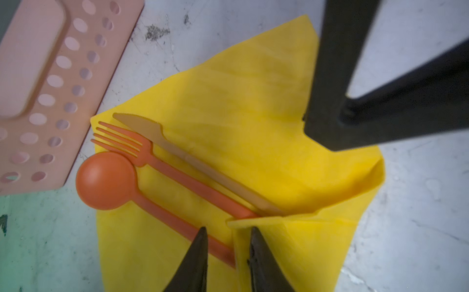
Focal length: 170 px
Input: If I want the fingers aimed exactly at the fork near (x=202, y=187), how do I shift them without going forward (inches)?
Output: 0.7 in left; 0.6 in up.
Input: Sideways distance, fingertips to the paper napkin near (x=253, y=114) (inches)?
Output: 0.7 in right.
Input: What is the two-direction offset between the gripper axis and the spoon near (x=105, y=181) (inches)?
Output: 3.6 in left; 0.4 in up.
Input: What lateral correction lines the TCP up with the knife near (x=208, y=172) (inches)?
Output: 0.6 in left.
Input: what's the in-plane offset to the pink basket near (x=51, y=88) from the tool tip's line
Give it in inches.
Output: 5.2 in left; 2.6 in up.
Input: How far must you still advance to be level with the pink basket near (x=51, y=88) (inches)?
Output: 2.6 in.
